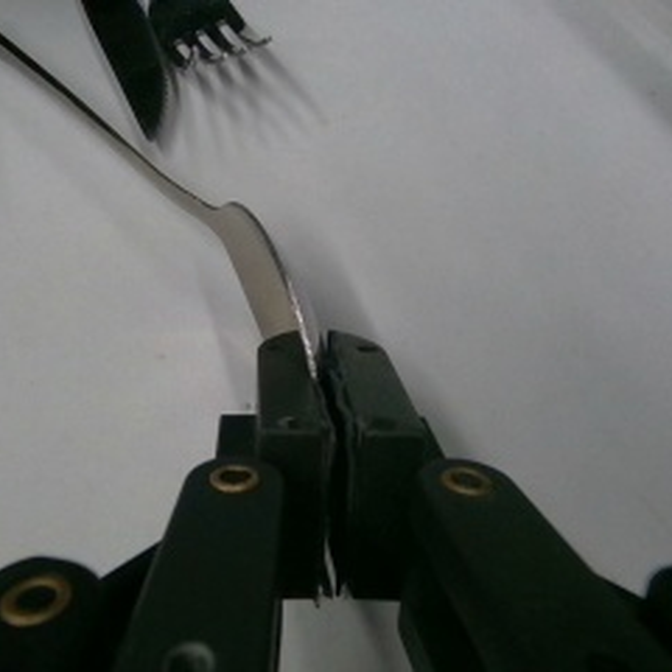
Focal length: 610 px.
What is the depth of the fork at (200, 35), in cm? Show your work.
Physical size ≈ 2.8 cm
Edge pixels: (158, 35), (259, 35)
Size in the image = 259 − 158 = 101 px
Distance = focal length × physical size ÷ size in the image = 610 × 2.8 ÷ 101 = 16.9 cm
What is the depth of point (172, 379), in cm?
12.5
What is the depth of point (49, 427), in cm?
12.6
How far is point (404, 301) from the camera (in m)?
0.123
